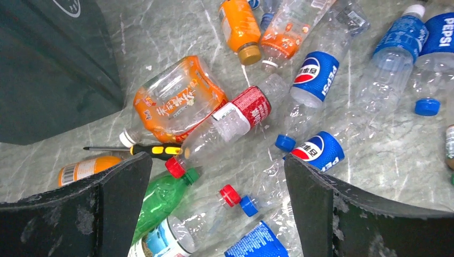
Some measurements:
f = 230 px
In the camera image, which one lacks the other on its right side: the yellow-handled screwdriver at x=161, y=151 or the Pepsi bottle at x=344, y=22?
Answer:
The Pepsi bottle
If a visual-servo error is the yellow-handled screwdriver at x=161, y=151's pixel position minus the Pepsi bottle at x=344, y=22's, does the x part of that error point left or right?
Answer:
Left
